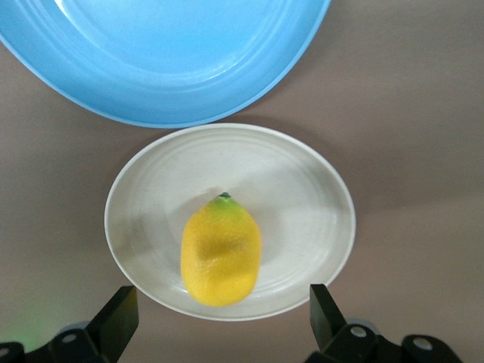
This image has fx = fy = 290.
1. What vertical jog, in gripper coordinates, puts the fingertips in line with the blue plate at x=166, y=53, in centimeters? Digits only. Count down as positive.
-13.7
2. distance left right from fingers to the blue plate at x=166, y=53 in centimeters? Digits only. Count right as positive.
-3.6
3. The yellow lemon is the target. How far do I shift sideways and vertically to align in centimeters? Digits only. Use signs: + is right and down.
(-0.4, -0.8)
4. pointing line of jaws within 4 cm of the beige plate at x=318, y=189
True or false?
false
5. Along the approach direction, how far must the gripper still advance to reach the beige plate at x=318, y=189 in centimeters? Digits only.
6.2
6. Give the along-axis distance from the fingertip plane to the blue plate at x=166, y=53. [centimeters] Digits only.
3.2
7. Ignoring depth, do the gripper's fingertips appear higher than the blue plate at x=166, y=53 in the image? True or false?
false
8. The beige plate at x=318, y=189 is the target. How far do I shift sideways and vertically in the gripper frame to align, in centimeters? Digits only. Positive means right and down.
(6.7, -4.8)
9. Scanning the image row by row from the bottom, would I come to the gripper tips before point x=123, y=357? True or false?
false
